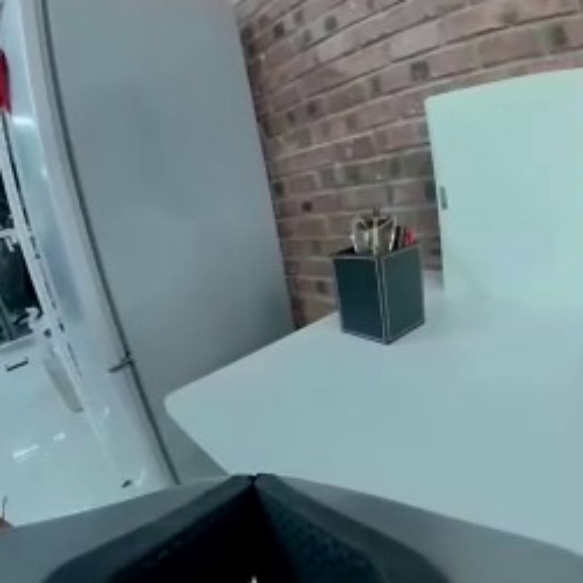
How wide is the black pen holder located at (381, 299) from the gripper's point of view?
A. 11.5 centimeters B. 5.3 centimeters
A. 11.5 centimeters
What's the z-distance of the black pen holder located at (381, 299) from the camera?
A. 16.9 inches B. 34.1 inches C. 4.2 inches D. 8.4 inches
A. 16.9 inches
